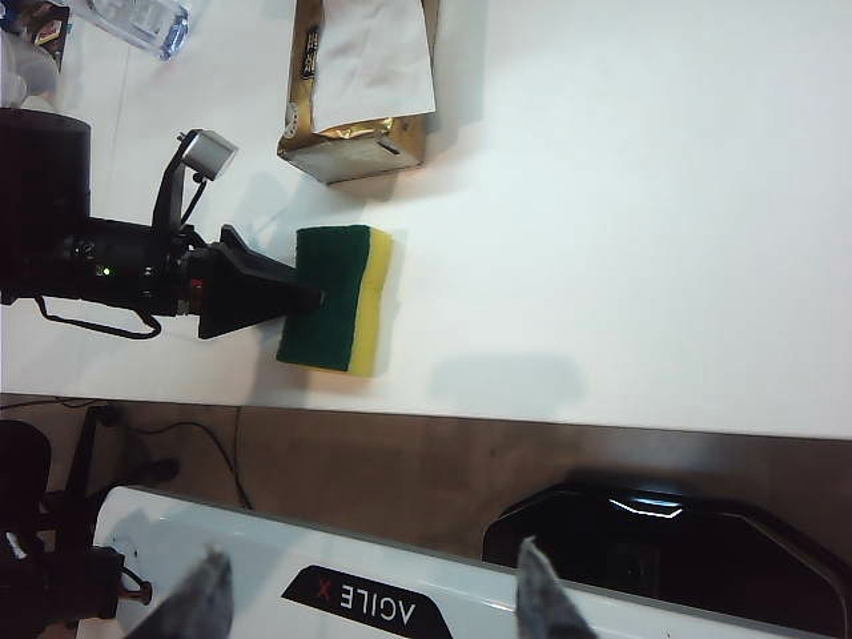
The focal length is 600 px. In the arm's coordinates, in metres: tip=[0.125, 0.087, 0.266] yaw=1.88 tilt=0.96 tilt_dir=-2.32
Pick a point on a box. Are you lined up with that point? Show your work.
Box: pixel (370, 147)
Going straight down, the gripper lands at: (825, 487)
Error right in the picture ≈ -0.187 m
Error up in the picture ≈ 0.226 m
Picture right, in the arm's axes = (cos(yaw), sin(yaw)) = (cos(1.88), sin(1.88)) = (-0.304, 0.953)
Picture up, in the arm's axes = (-sin(yaw), cos(yaw)) = (-0.953, -0.304)
Move = error right · picture right + error up · picture up = -0.187 · (-0.304, 0.953) + 0.226 · (-0.953, -0.304) = (-0.159, -0.247) m
Goal = tip + move = (0.125, 0.087) + (-0.159, -0.247) = (-0.034, -0.160) m
Distance to move = √((-0.159)² + (-0.247)²) = 0.294 m
Lined up (within 0.02 m)? 0.294 ≥ 0.02, so no
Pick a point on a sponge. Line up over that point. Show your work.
Sponge: pixel (341, 260)
Going straight down, the gripper lands at: (825, 487)
Error right in the picture ≈ -0.220 m
Error up in the picture ≈ 0.154 m
Picture right, in the arm's axes = (cos(yaw), sin(yaw)) = (cos(1.88), sin(1.88)) = (-0.304, 0.953)
Picture up, in the arm's axes = (-sin(yaw), cos(yaw)) = (-0.953, -0.304)
Move = error right · picture right + error up · picture up = -0.220 · (-0.304, 0.953) + 0.154 · (-0.953, -0.304) = (-0.080, -0.256) m
Goal = tip + move = (0.125, 0.087) + (-0.080, -0.256) = (0.045, -0.169) m
Distance to move = √((-0.080)² + (-0.256)²) = 0.268 m
Lined up before moving (within 0.02 m)? 0.268 ≥ 0.02, so no
